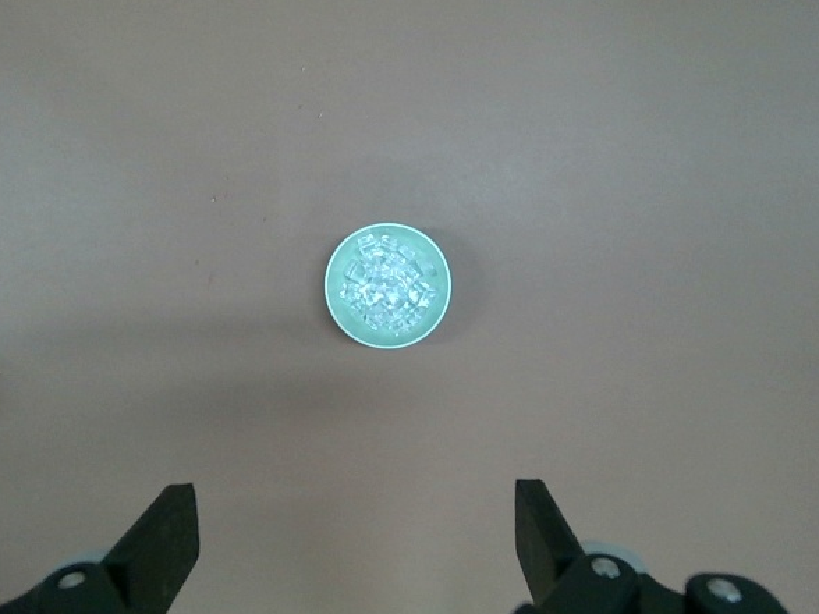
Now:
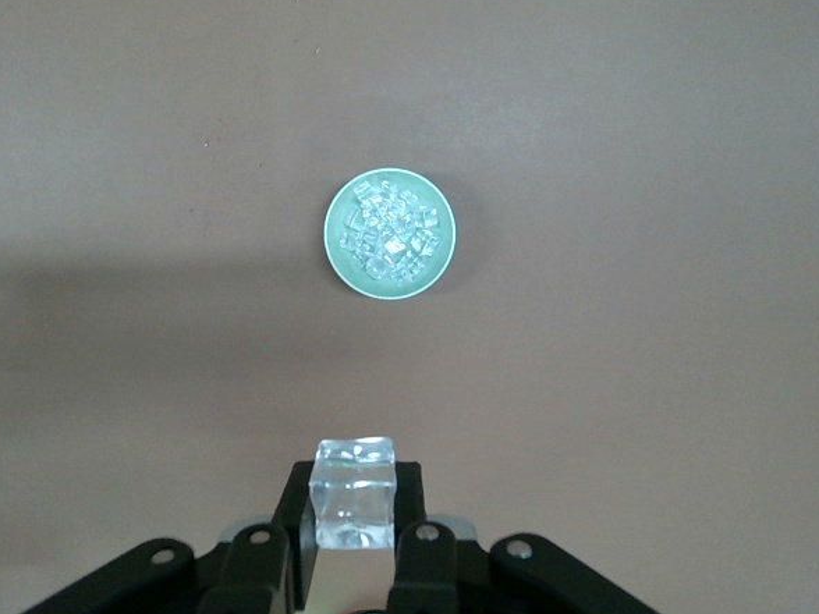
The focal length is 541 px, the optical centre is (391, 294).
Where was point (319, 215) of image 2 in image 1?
[320, 267]
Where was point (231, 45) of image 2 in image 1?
[241, 109]
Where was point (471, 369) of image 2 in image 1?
[467, 418]
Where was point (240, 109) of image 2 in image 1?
[247, 167]
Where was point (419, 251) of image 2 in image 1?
[416, 302]
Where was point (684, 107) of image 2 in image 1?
[664, 168]
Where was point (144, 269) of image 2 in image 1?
[149, 318]
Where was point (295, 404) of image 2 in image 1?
[294, 453]
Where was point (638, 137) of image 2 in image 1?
[622, 195]
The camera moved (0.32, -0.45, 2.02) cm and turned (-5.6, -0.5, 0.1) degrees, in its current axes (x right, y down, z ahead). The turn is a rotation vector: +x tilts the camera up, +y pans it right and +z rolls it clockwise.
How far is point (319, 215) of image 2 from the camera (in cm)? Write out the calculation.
Same point in image 1: (320, 267)
Lens distortion: small
Without the rotation = (320, 267) rotated by (5.6, 0.5, -0.1) degrees = (324, 214)
Shift in x = 324 - 319 = 5 px, too small to triangulate
Estimated depth ≈ 59.7 cm
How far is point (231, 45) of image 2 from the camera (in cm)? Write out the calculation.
Same point in image 1: (241, 109)
Lens distortion: small
Without the rotation = (241, 109) rotated by (5.6, 0.5, -0.1) degrees = (240, 49)
Shift in x = 240 - 231 = 9 px, too small to triangulate
Estimated depth ≈ 56.1 cm
